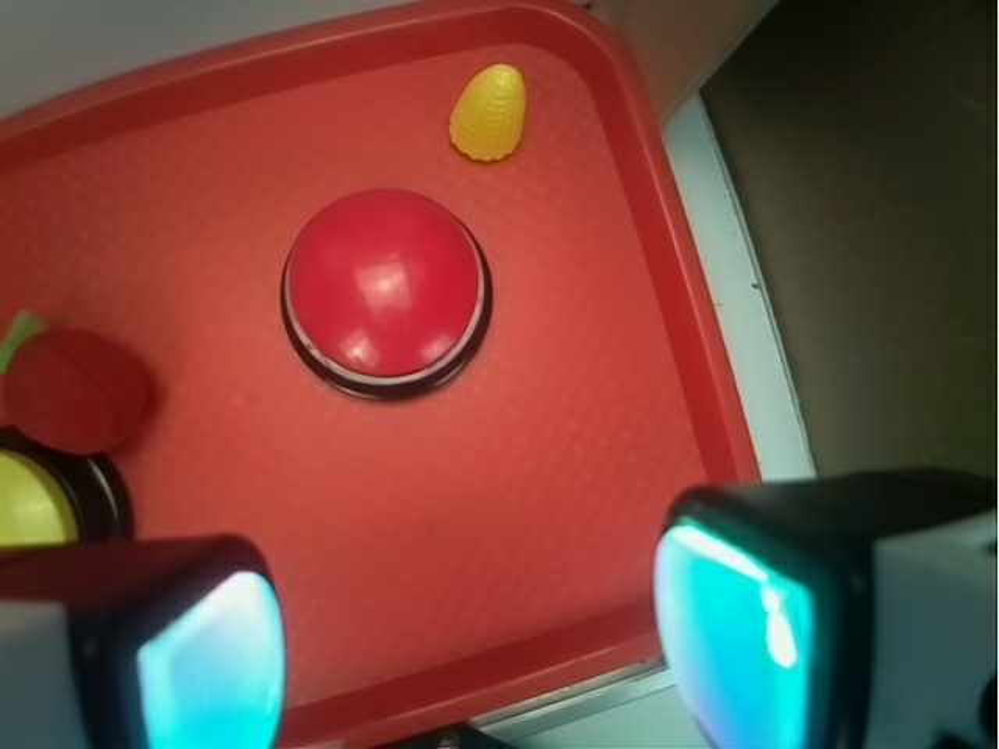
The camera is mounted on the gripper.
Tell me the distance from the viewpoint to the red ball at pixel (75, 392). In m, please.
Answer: 0.170 m
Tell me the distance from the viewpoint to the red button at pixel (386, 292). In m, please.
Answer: 0.181 m
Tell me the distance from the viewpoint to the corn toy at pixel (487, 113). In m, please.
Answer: 0.198 m
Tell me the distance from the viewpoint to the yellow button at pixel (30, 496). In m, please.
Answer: 0.172 m
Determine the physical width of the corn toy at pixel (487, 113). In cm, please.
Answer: 2.8 cm
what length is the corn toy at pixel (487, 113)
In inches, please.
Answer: 1.6 in
